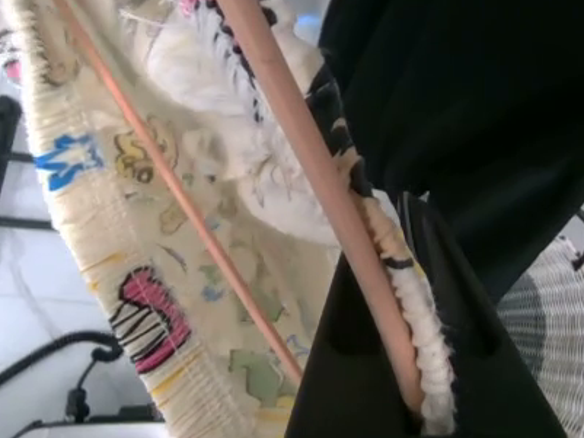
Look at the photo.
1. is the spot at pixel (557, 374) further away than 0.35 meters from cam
yes
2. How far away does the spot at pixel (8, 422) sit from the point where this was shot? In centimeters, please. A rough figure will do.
97 centimeters
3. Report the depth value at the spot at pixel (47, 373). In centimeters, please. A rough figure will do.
100 centimeters
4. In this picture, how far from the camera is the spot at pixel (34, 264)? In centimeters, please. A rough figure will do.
106 centimeters
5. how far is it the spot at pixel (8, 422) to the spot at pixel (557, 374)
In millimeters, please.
1020 millimeters
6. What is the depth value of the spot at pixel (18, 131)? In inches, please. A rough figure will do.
44 inches
